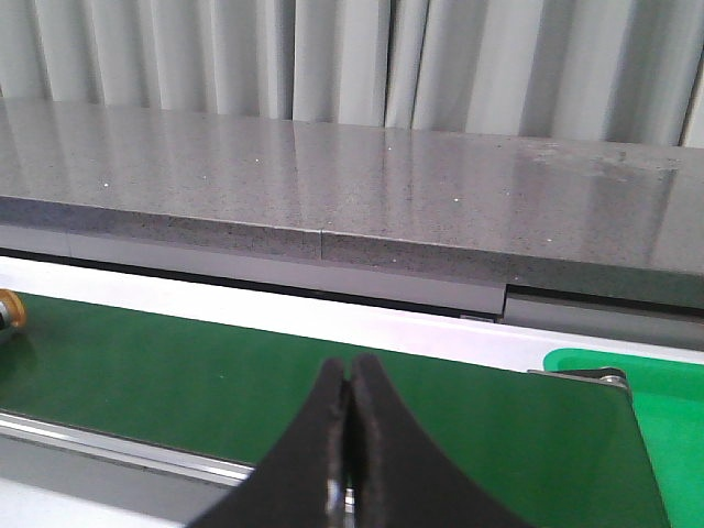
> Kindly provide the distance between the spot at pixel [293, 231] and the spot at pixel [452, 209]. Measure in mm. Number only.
226
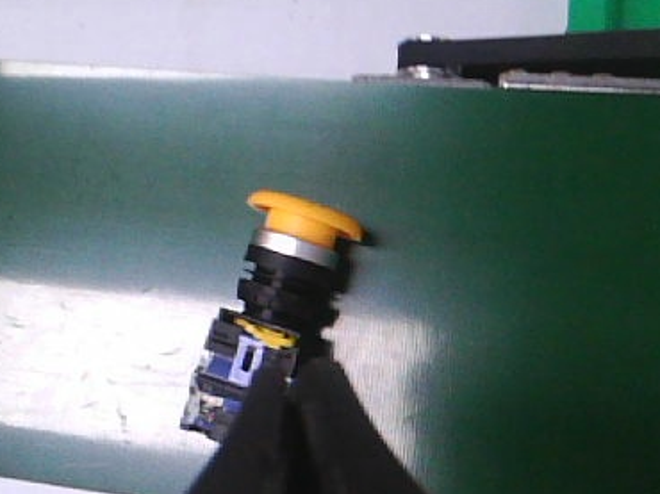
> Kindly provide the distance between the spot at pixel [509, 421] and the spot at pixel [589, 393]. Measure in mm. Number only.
26
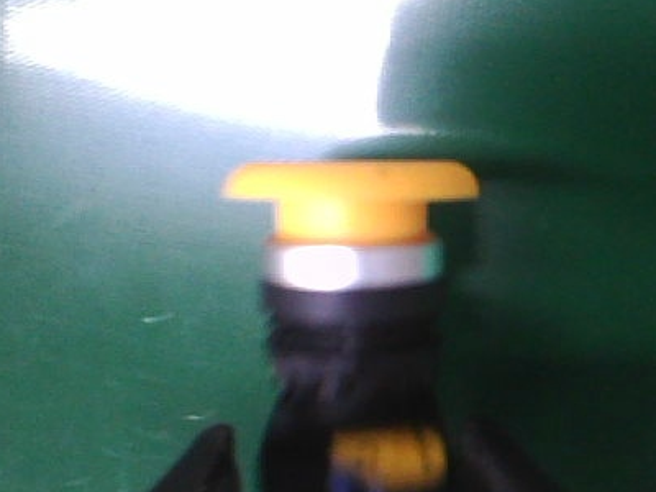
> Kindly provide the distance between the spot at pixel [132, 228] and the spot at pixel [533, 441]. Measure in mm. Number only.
94
